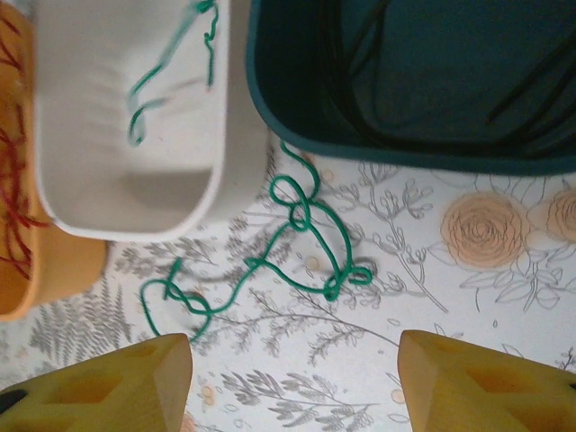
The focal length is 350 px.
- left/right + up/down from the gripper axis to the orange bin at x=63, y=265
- 170 mm left / 72 mm down
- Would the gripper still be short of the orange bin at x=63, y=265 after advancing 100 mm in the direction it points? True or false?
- true
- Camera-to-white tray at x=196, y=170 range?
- around 258 mm
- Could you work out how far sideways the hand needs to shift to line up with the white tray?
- 69 mm left
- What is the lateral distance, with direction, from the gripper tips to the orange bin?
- 170 mm left
